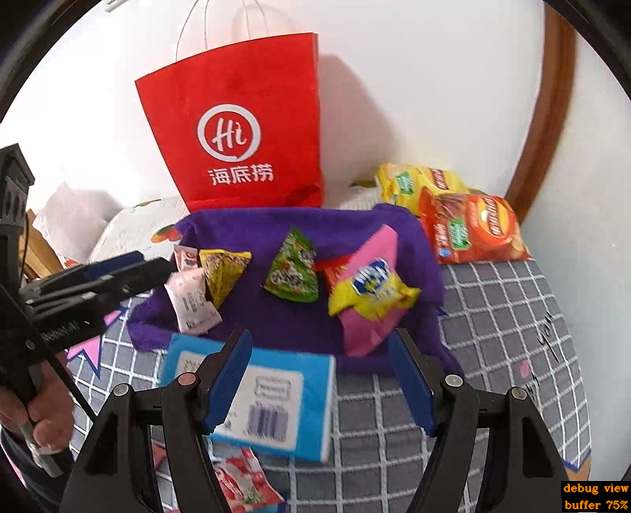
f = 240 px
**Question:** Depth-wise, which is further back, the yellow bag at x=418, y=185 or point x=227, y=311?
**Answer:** yellow bag at x=418, y=185

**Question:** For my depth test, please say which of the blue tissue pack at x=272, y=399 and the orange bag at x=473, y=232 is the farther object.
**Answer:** orange bag

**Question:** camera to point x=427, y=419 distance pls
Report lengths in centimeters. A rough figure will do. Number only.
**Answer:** 6

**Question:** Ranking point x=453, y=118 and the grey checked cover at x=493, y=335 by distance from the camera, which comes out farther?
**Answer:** point x=453, y=118

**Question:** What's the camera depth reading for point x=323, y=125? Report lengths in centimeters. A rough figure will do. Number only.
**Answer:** 37

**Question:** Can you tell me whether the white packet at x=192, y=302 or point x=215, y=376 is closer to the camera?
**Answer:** point x=215, y=376

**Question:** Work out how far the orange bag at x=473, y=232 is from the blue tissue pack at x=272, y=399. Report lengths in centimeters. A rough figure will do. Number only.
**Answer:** 32

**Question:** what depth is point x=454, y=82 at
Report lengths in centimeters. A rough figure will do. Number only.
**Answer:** 28

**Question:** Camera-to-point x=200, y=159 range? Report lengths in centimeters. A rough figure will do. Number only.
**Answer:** 28

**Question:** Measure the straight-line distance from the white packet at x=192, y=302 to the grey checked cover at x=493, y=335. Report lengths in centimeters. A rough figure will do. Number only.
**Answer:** 36

